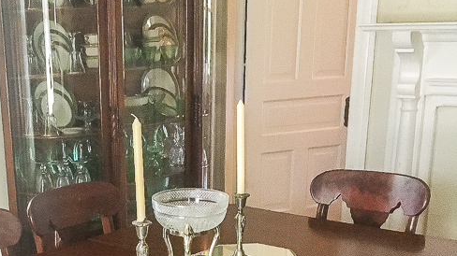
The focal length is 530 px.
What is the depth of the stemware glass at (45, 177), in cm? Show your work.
Endpoints: (38, 164), (45, 191)
True span ~ 12.5 cm
Span in pixels = sqrt((45 - 38)**2 + (191 - 164)**2) = 28 px
Distance from the camera = focal length * true span / span in pixels = 530 * 12.5 / 28 = 236.6 cm
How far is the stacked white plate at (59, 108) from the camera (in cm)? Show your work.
Endpoints: (57, 82), (57, 127)
True span ~ 20.2 cm
Span in pixels = 127 - 82 = 45 px
Distance from the camera = focal length * true span / span in pixels = 530 * 20.2 / 45 = 237.9 cm
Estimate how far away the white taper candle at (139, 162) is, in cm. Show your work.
Endpoints: (136, 116), (141, 222)
True span ~ 23.6 cm
Span in pixels = sqrt((141 - 136)**2 + (222 - 116)**2) = 106 px
Distance from the camera = focal length * true span / span in pixels = 530 * 23.6 / 106 = 118.0 cm
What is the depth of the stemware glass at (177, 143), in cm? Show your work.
Endpoints: (176, 123), (176, 167)
True span ~ 22.9 cm
Span in pixels = 167 - 123 = 44 px
Distance from the camera = focal length * true span / span in pixels = 530 * 22.9 / 44 = 275.8 cm
